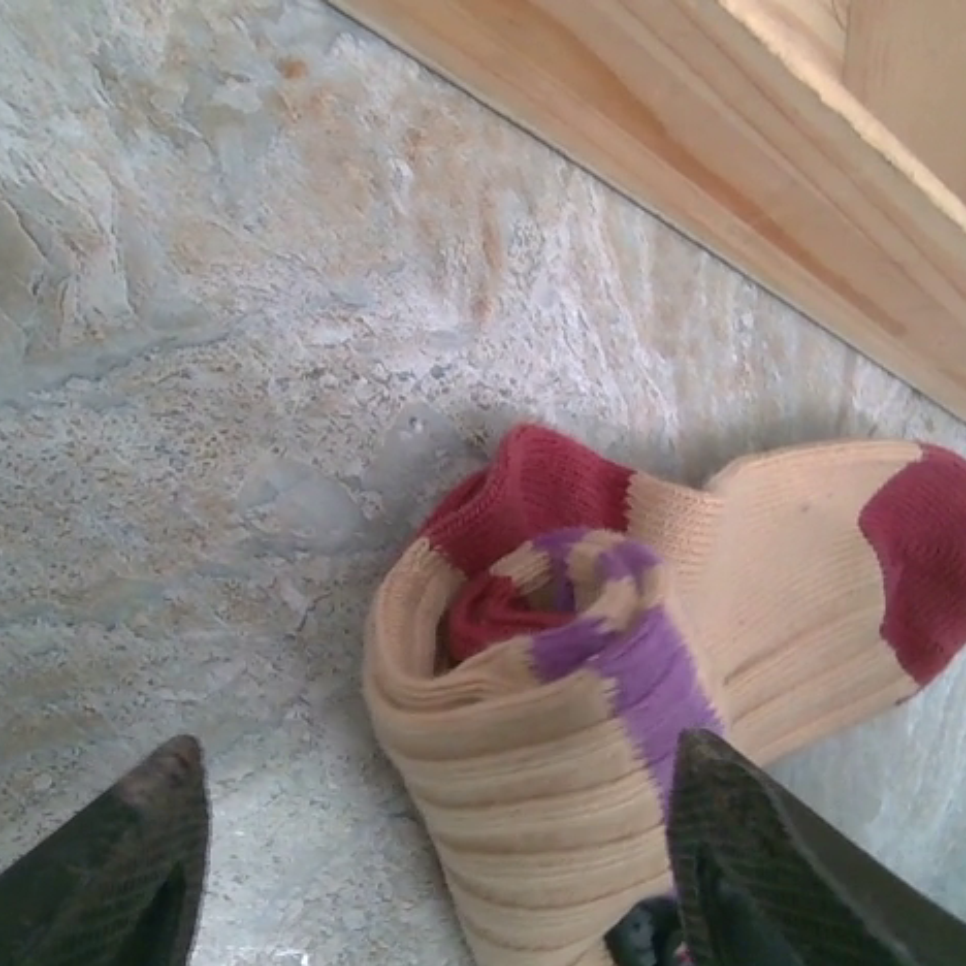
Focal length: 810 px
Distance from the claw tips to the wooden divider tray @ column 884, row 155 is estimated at 14.8 centimeters.
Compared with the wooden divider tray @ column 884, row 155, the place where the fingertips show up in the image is lower.
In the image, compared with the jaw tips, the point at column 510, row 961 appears lower.
